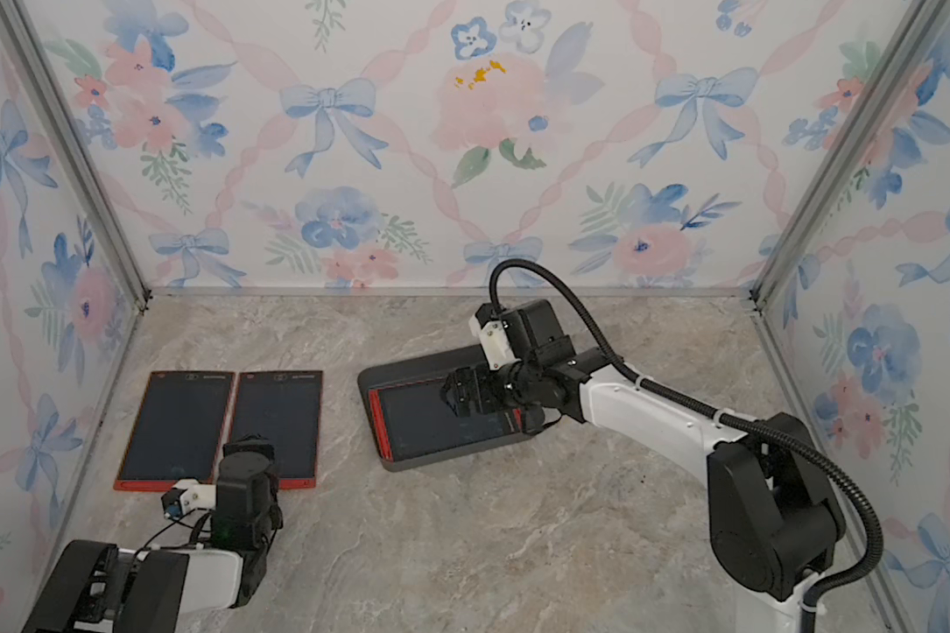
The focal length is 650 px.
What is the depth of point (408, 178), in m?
1.079
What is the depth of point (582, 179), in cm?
107.7
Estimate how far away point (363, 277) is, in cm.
124.4
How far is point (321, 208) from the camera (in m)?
1.127
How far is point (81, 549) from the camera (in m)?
0.499
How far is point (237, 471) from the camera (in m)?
0.741
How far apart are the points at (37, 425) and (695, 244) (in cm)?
113.0
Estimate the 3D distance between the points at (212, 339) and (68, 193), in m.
0.322
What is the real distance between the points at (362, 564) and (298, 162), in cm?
63.1
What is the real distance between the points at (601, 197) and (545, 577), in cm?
62.9
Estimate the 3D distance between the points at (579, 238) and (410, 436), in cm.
48.1
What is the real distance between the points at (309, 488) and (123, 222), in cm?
58.7
